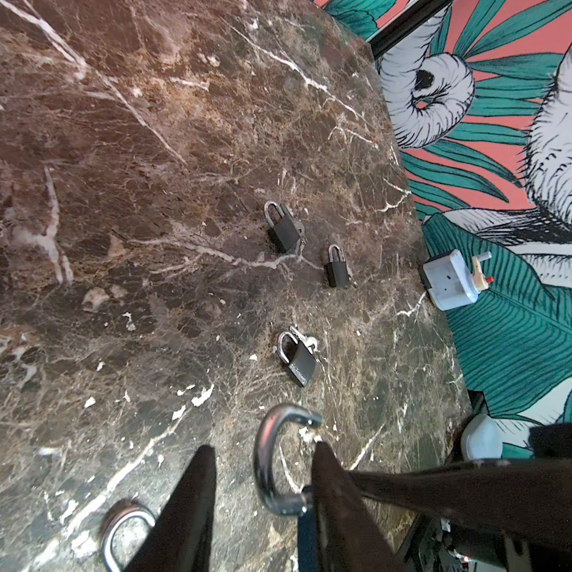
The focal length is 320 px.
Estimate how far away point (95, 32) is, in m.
0.245
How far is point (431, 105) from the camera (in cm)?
65.8
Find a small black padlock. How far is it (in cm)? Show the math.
Pixel: (283, 231)
Opposite edges: (267, 201), (293, 248)
Apparent size = √((293 - 267)² + (248 - 201)²) = 54 px
Real size ≈ 5.4 cm
Distance from the camera = focal length × real size / apparent size = 320 × 5.4 / 54 = 32.0 cm
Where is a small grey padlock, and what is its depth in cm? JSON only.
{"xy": [299, 360], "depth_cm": 30.6}
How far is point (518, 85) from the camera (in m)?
0.560
